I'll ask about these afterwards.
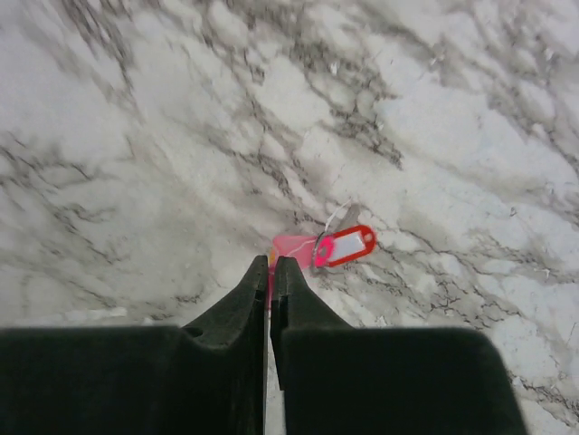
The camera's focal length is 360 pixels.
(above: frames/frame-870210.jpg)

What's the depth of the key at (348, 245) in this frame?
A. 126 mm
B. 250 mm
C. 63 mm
B. 250 mm
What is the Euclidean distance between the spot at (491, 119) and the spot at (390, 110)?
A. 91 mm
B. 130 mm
A. 91 mm
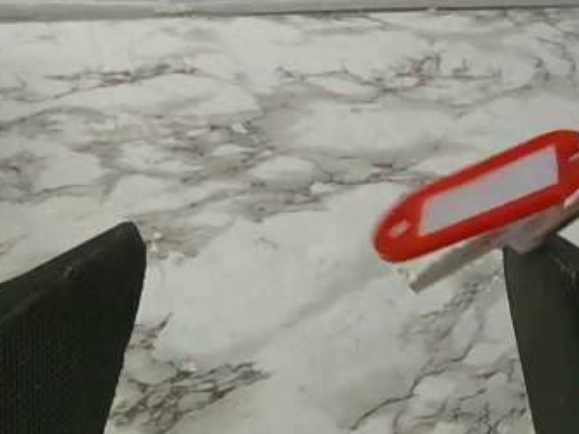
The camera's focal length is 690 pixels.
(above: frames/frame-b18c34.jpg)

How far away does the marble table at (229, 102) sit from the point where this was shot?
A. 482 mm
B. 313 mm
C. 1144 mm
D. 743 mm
A. 482 mm
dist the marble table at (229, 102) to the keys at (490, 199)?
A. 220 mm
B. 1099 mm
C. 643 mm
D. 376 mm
D. 376 mm
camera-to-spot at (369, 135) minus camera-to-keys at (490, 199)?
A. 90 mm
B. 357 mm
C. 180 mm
B. 357 mm
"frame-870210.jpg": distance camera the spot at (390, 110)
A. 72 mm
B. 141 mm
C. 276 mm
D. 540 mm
C. 276 mm
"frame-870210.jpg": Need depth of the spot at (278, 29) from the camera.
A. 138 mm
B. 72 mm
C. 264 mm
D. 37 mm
C. 264 mm
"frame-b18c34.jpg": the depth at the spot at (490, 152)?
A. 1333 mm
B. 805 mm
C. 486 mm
C. 486 mm
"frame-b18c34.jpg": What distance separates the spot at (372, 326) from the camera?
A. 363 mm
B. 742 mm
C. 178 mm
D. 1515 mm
A. 363 mm
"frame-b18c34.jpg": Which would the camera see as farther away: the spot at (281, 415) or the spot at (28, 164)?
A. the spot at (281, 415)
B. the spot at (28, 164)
B. the spot at (28, 164)
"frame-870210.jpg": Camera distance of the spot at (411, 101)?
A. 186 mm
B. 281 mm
B. 281 mm
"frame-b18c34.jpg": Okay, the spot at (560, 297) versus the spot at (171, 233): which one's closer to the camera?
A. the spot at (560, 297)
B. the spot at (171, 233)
A. the spot at (560, 297)
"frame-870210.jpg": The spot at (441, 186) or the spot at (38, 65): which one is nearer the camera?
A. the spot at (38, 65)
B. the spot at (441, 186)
A. the spot at (38, 65)
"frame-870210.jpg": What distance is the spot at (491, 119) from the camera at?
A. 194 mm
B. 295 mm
B. 295 mm
